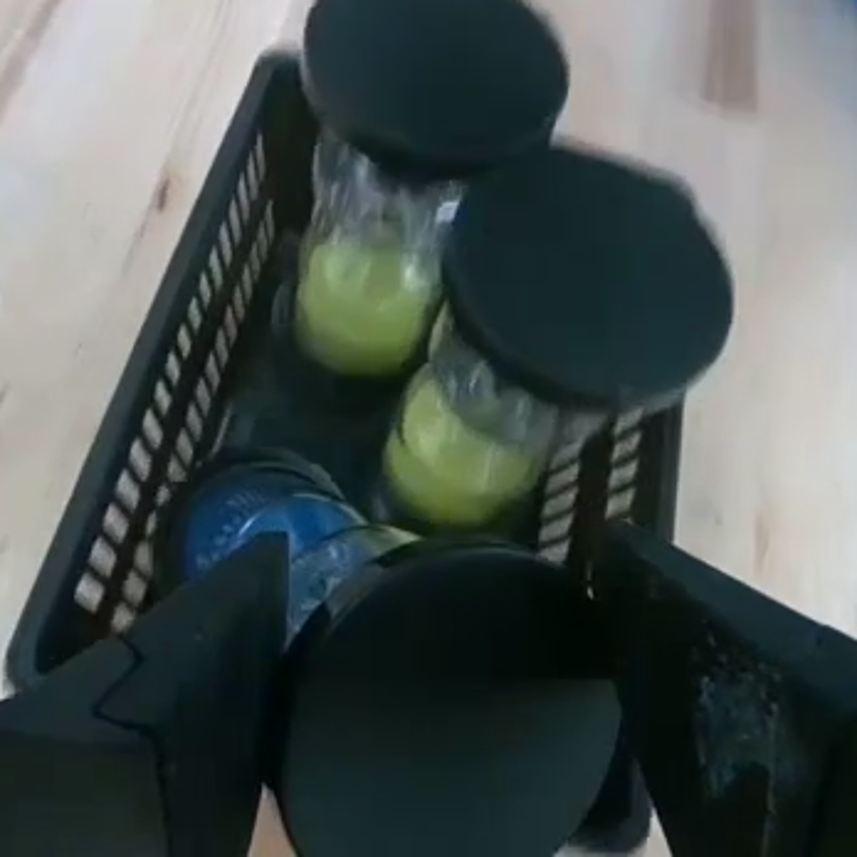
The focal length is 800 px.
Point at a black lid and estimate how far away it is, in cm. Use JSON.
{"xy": [433, 55], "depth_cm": 13.5}
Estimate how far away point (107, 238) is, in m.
0.23
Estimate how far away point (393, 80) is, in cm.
13.1
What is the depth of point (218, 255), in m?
0.18
